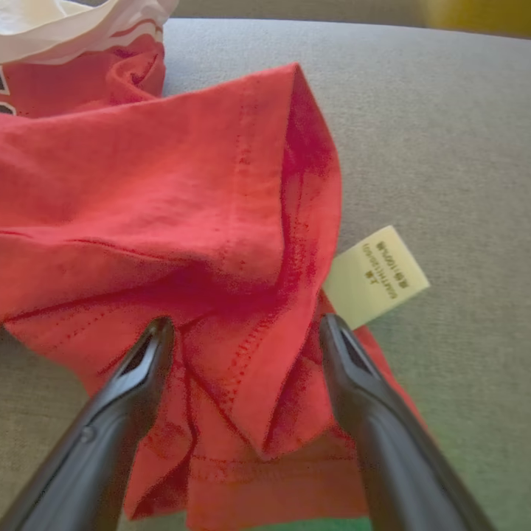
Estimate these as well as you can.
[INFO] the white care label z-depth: 123 mm
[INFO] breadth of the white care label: 30 mm
